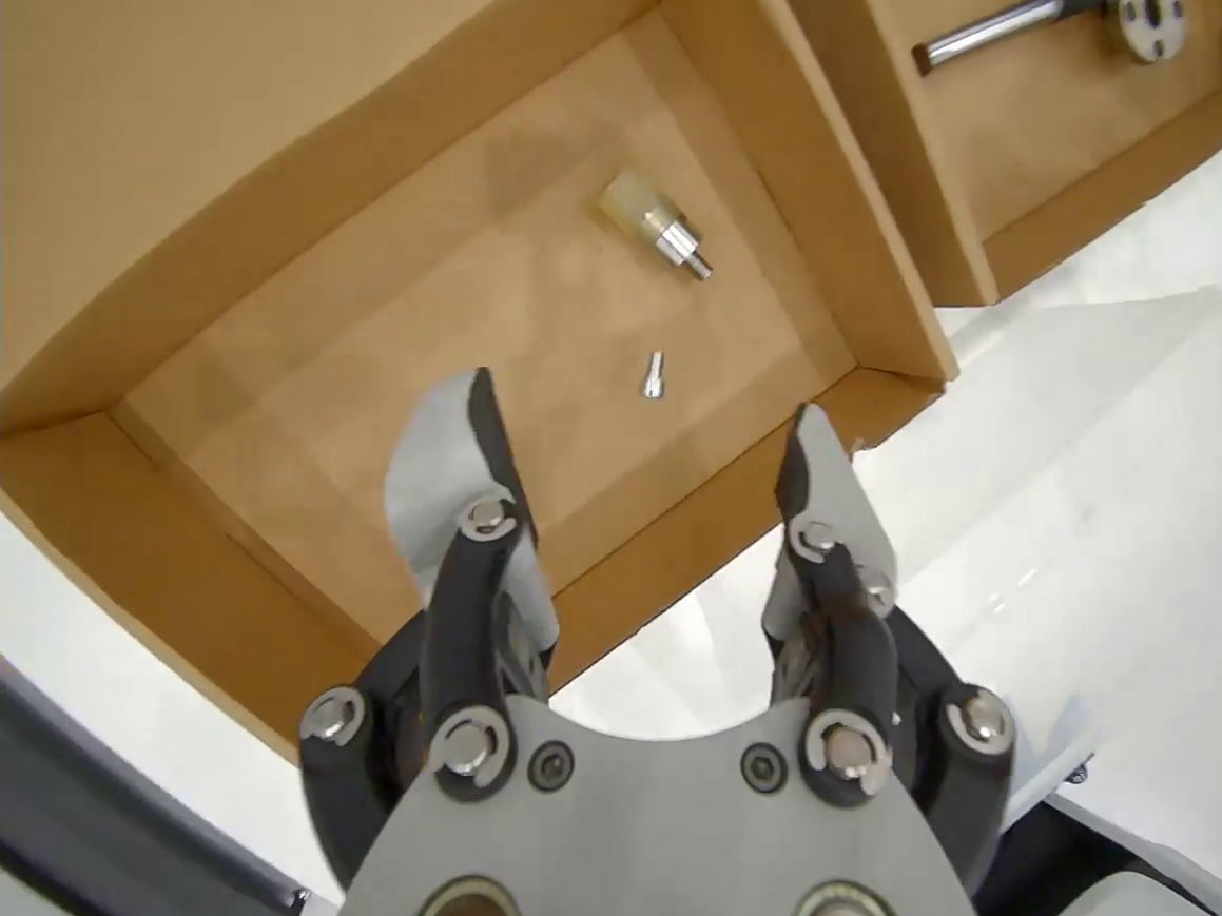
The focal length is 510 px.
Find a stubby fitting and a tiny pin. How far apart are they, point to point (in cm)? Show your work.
Stubby fitting: pixel (652, 229), depth ≈ 22.7 cm
Tiny pin: pixel (652, 372), depth ≈ 25.3 cm
Gap in the image plane ≈ 6.2 cm
Depth gap = 25.3 - 22.7 = 2.6 cm
Distance = sqrt(gap in the image plane^2 + depth gap^2) = sqrt(6.2^2 + 2.6^2) = 6.7 cm
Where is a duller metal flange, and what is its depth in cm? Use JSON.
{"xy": [1131, 36], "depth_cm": 25.2}
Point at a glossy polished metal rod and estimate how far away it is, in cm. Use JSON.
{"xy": [984, 36], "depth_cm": 24.0}
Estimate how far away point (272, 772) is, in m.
0.249
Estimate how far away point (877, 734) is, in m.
0.061
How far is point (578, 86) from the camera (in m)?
0.222
